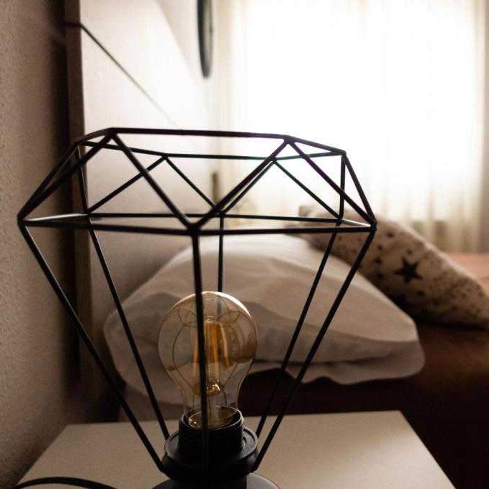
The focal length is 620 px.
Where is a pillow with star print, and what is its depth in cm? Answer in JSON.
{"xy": [414, 274], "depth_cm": 97.4}
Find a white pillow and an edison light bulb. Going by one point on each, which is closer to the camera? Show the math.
White pillow: pixel (273, 312), depth ≈ 72.1 cm
Edison light bulb: pixel (219, 355), depth ≈ 40.7 cm
Compare the depths: 40.7 < 72.1
Closer: edison light bulb
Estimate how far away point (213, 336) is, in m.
0.403
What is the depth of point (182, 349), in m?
0.407
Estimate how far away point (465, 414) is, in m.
0.775
